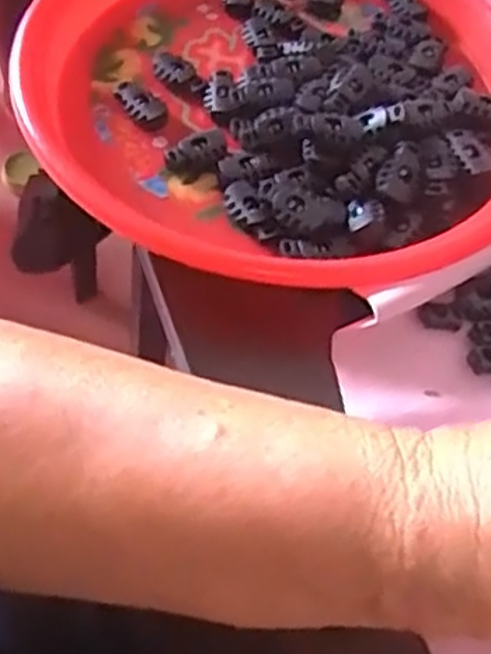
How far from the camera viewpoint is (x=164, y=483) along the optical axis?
9.83 inches

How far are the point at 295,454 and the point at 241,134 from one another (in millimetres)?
168

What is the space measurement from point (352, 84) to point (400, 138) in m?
0.036

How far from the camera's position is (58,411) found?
0.259 m

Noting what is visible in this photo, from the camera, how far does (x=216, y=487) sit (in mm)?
245

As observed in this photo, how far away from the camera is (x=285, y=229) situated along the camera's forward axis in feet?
1.123

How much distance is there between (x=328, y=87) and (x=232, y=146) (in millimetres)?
51

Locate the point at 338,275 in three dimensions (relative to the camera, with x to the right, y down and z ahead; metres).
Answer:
(0.033, -0.019, 0.316)

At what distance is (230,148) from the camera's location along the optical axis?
36.5cm

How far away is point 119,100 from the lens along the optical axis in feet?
1.238

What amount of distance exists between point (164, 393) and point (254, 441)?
0.031 m

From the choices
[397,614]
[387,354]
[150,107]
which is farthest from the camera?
[150,107]

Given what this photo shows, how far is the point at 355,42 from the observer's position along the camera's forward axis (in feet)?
1.339

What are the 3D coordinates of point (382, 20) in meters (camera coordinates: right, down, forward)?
(0.071, -0.156, 0.425)

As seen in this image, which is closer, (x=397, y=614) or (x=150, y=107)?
(x=397, y=614)

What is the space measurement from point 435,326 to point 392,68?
13.5cm

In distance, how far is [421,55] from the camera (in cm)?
40.7

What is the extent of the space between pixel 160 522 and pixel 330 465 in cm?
5.1

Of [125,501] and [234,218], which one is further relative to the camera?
[234,218]

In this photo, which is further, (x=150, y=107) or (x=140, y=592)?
(x=150, y=107)

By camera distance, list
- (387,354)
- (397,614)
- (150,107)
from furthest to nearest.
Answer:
1. (150,107)
2. (387,354)
3. (397,614)

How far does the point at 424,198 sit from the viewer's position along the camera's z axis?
356 mm

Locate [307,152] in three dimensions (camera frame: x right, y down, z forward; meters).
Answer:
(0.026, -0.073, 0.355)
